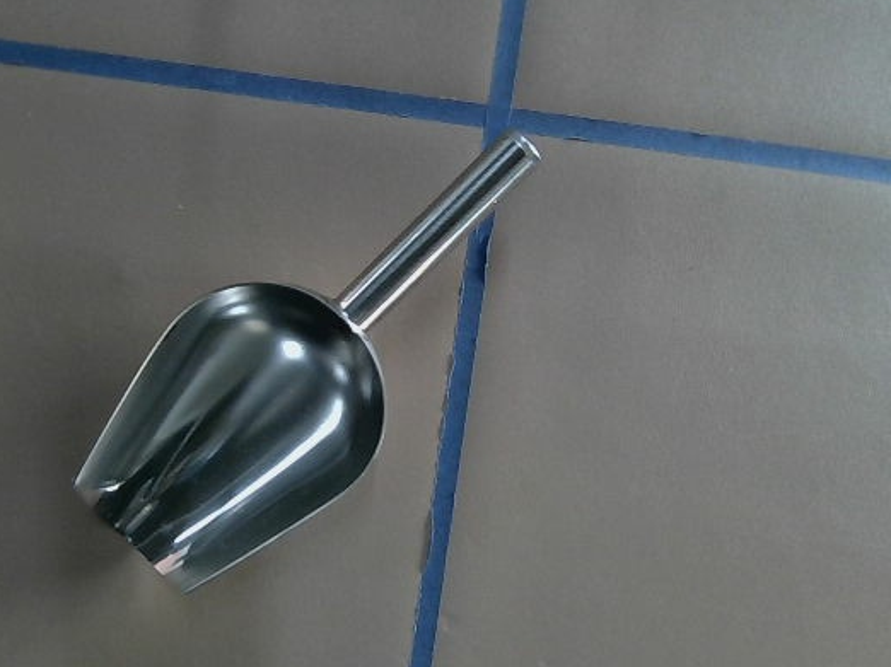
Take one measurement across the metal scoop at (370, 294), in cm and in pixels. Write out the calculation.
Real size ≈ 23.5 cm
Opposite edges: (127, 538), (525, 140)
Size in the image = √((525 − 127)² + (538 − 140)²) = 563 px
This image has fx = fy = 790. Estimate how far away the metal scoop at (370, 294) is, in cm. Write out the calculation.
Distance from the camera = focal length × real size / size in the image = 790 × 23.5 / 563 = 33.0 cm
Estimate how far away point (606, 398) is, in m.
0.36
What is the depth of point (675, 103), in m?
0.35
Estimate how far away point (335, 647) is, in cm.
36.4
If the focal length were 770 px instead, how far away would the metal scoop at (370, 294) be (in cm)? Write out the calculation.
Distance from the camera = focal length × real size / size in the image = 770 × 23.5 / 563 = 32.1 cm
